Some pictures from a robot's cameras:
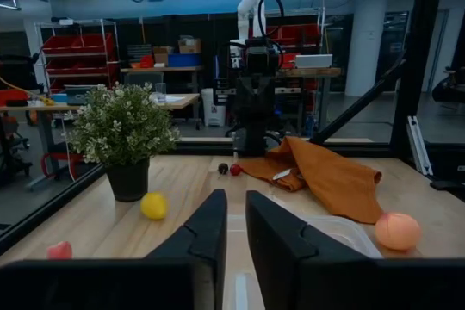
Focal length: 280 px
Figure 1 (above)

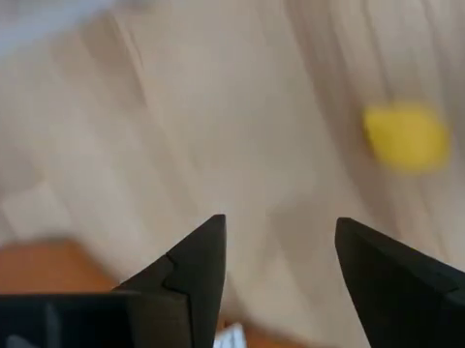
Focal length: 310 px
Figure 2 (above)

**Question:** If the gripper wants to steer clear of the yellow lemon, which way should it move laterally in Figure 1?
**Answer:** Right.

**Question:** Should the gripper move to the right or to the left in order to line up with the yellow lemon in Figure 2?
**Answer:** Right.

